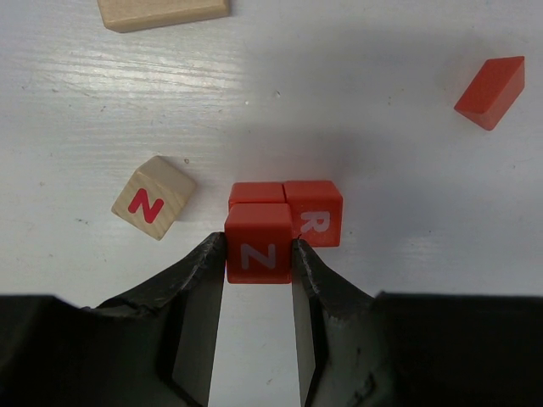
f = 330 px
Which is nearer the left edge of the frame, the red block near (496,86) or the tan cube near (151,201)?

The tan cube

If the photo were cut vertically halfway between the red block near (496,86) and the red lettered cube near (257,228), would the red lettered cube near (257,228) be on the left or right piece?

Left

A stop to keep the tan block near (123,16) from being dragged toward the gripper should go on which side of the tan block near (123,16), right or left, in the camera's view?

Right

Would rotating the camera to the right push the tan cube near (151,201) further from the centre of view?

Yes

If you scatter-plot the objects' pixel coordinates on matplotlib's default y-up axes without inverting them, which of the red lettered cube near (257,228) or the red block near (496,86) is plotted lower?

The red block

